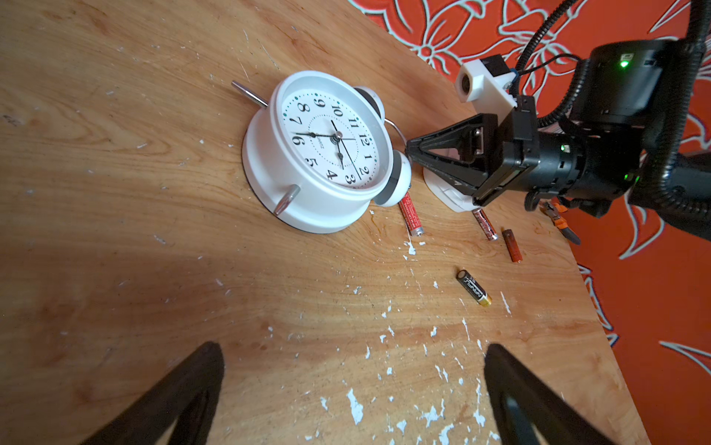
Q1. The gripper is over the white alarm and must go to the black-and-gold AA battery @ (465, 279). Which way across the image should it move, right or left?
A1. Right

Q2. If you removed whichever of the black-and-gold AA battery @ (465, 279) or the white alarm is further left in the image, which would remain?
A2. The black-and-gold AA battery

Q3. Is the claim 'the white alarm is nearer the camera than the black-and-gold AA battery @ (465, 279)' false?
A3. No

